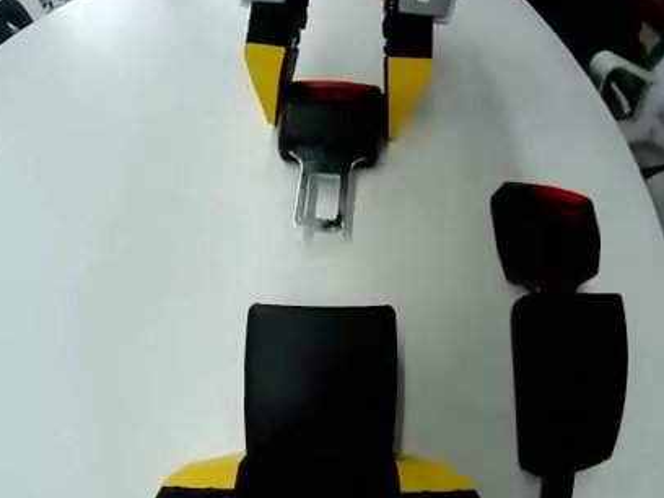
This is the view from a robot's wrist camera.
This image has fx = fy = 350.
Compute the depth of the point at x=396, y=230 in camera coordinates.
Approximately 15cm.
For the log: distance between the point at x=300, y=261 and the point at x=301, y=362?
Just about 5cm.
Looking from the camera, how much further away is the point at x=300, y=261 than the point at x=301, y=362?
The point at x=300, y=261 is farther by 5cm.
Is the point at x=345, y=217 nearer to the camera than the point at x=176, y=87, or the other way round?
Pretty sure it's the point at x=345, y=217.
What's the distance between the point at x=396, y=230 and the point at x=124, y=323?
13cm or so.
